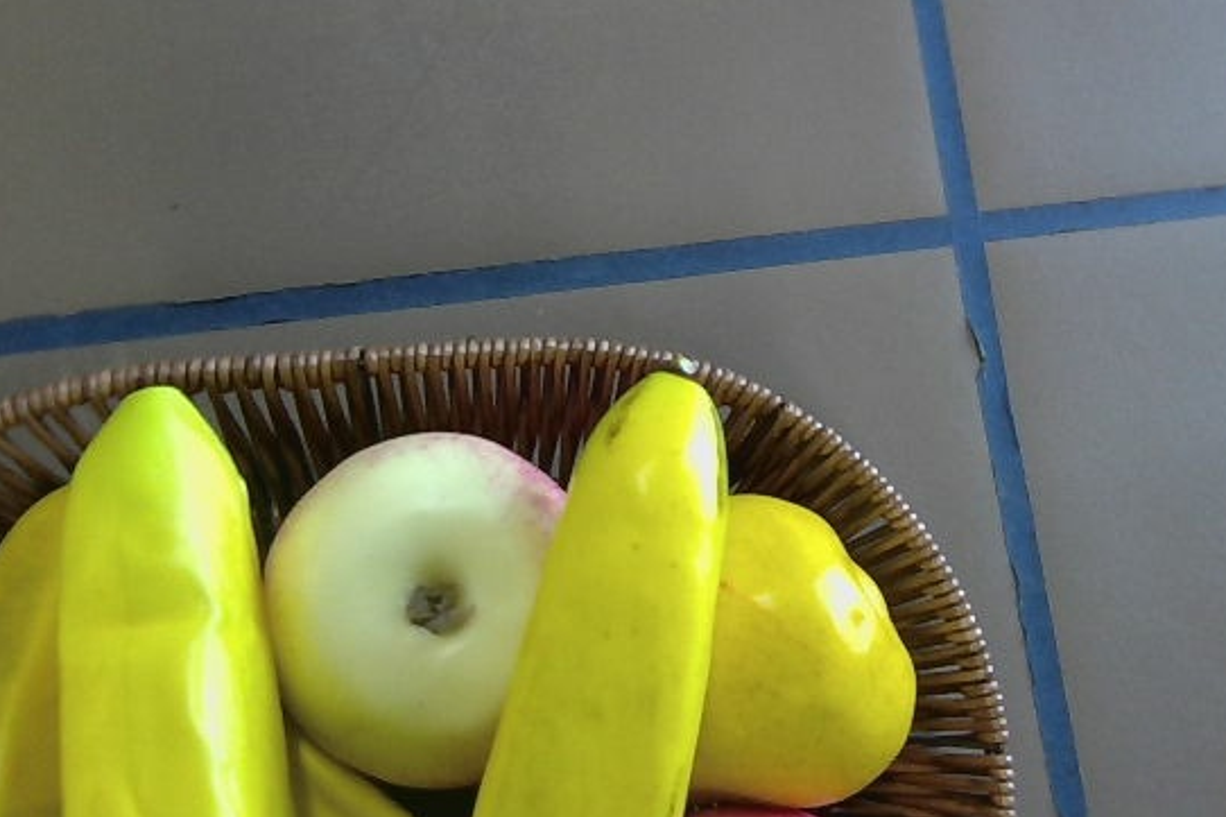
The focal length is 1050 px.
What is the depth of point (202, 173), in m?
0.303
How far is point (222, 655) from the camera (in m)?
0.206
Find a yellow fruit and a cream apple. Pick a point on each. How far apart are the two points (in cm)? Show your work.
Yellow fruit: pixel (804, 648), depth: about 22.6 cm
Cream apple: pixel (410, 603), depth: about 22.4 cm
Difference across the image: about 8.5 cm
Depth difference = 22.6 - 22.4 = 0.2 cm
Total distance = sqrt(difference across the image^2 + depth difference^2) = sqrt(8.5^2 + 0.2^2) = 8.5 cm
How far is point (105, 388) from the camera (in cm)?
25.0
